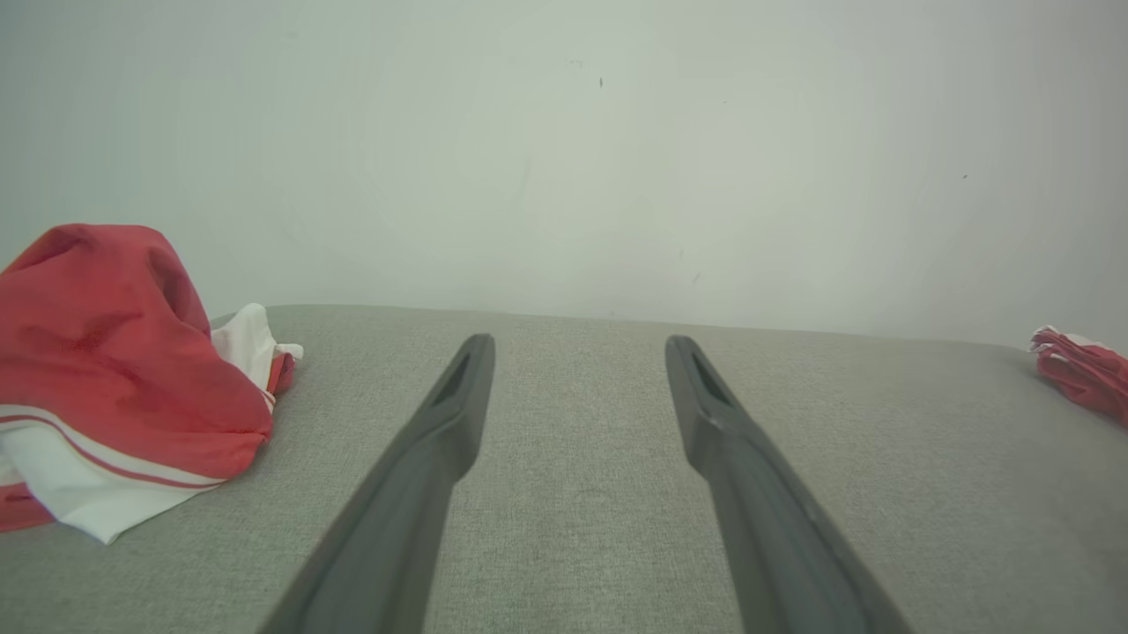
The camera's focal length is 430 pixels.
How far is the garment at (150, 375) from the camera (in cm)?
22.9
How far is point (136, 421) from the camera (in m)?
0.205
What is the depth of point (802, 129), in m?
0.572
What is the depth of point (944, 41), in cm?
53.4
